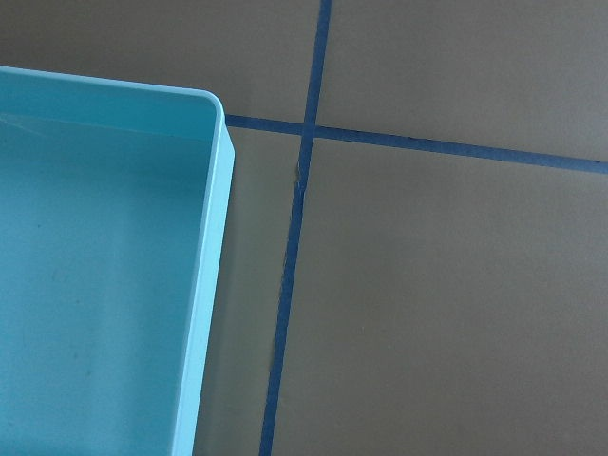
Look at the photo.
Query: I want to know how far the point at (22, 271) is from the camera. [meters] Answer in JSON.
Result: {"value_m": 0.376}
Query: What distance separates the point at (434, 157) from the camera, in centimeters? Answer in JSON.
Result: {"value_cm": 38.2}
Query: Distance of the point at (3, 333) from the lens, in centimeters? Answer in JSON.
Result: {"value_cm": 37.4}
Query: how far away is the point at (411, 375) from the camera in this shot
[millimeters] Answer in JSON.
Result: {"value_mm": 374}
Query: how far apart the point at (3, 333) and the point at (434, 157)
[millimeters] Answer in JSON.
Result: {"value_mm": 401}
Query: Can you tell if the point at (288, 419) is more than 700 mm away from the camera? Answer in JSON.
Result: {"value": false}
